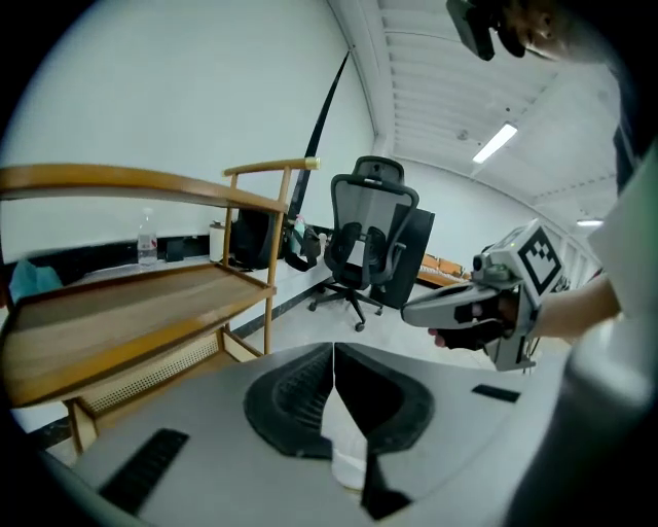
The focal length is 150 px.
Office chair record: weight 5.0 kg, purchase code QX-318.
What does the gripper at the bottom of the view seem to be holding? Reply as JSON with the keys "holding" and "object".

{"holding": true, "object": "a flat white piece with a rounded end"}

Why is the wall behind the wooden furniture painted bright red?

The wall isn't red; it is a pale, whitish color.

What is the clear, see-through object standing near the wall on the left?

A plastic bottle

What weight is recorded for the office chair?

5.0 kg

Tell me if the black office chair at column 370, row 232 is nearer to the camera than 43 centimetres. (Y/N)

N

